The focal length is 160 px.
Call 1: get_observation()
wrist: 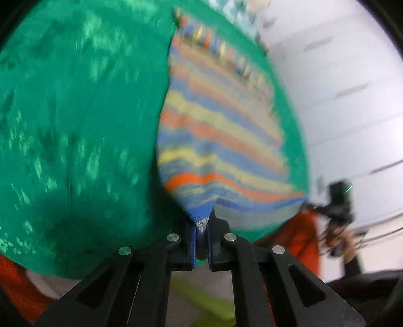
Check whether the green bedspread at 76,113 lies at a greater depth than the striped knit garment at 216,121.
No
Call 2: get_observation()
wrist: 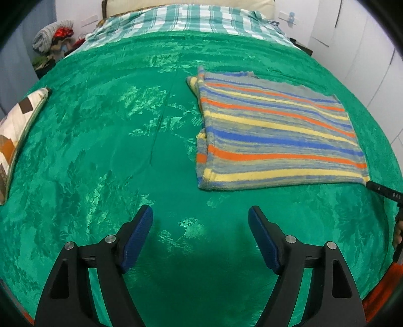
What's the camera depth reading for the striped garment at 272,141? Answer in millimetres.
203 mm
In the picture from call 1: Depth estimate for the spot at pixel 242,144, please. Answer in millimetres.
257 mm
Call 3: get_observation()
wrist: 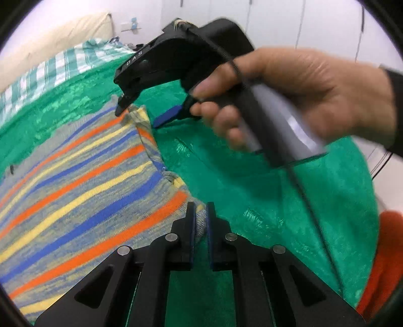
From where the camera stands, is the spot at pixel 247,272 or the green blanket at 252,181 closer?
The spot at pixel 247,272
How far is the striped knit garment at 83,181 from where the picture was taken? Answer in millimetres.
150 mm
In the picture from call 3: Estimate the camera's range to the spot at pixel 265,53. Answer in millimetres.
81 mm
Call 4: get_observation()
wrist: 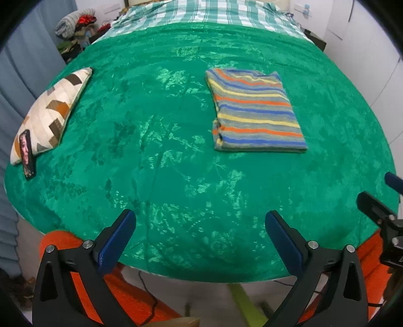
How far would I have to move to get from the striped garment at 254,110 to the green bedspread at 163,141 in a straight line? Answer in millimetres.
215 mm
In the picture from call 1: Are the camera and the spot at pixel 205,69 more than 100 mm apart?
Yes
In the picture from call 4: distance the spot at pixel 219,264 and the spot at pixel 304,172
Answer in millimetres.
256 mm
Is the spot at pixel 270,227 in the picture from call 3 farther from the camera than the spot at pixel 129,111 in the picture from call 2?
No
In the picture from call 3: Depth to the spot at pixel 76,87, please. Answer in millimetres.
371 mm
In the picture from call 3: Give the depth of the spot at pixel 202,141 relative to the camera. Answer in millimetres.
220 mm
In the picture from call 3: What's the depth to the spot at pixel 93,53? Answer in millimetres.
780 mm
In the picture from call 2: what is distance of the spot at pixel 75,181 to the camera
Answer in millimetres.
177 mm
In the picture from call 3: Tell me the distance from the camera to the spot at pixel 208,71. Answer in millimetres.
123 mm
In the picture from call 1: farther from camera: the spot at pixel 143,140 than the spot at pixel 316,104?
No
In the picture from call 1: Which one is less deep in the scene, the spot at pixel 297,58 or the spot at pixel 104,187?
The spot at pixel 104,187
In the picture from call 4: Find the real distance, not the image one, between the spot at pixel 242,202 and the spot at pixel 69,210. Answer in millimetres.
392 mm
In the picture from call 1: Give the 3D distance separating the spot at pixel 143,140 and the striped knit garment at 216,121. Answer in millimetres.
124 mm
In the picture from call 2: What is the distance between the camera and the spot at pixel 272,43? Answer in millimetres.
625 mm
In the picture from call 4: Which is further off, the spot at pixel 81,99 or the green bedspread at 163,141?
The spot at pixel 81,99
